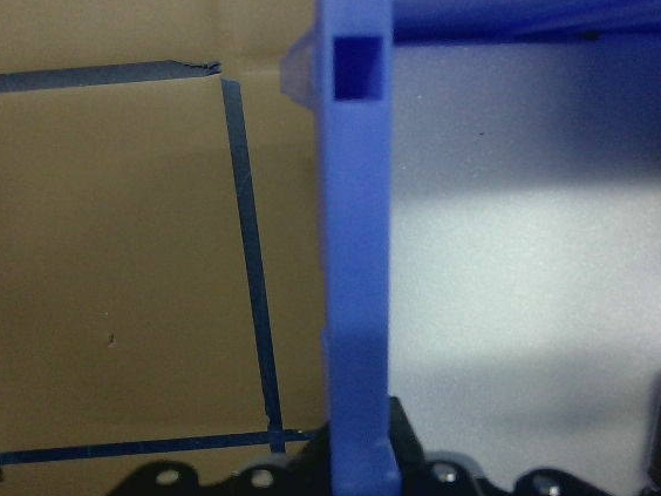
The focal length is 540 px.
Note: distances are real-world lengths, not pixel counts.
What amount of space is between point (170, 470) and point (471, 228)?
144 millimetres

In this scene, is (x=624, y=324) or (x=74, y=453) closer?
(x=624, y=324)

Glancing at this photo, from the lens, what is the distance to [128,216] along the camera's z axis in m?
0.320

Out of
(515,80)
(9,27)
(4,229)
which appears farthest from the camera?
(4,229)

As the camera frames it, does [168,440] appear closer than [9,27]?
No

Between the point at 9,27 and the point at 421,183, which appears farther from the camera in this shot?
the point at 9,27

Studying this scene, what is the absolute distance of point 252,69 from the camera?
11.73 inches

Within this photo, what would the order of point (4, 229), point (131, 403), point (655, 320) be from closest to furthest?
point (655, 320), point (4, 229), point (131, 403)

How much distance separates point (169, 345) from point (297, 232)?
110 millimetres

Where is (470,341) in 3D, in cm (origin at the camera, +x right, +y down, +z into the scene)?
(5.8, 3.9, 22.5)

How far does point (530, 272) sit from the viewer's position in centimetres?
21.9

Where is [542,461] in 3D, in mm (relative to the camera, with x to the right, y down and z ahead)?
(94, 95, 244)

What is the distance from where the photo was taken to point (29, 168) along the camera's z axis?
0.310m

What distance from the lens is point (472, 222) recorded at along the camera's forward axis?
0.694 ft

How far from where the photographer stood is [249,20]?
0.953ft

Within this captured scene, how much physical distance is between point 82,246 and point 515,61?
26.0cm

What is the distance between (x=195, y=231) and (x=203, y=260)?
19 millimetres

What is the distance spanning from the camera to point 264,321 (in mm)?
342

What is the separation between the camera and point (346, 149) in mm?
83

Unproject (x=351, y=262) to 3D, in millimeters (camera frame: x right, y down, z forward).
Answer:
(3, 2, 88)

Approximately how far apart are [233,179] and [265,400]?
0.147m

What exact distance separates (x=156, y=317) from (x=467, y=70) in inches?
9.38

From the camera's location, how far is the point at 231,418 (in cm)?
36.2
